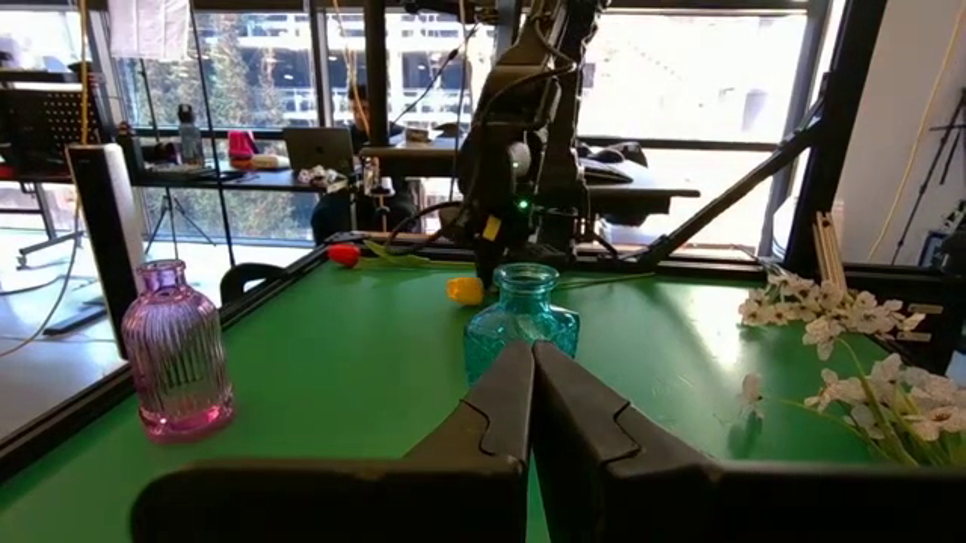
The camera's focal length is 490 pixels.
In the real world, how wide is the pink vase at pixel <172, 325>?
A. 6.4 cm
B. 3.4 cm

A

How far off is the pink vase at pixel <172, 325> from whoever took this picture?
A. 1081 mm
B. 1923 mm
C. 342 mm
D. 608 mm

C

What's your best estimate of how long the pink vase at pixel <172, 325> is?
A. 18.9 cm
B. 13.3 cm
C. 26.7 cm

B

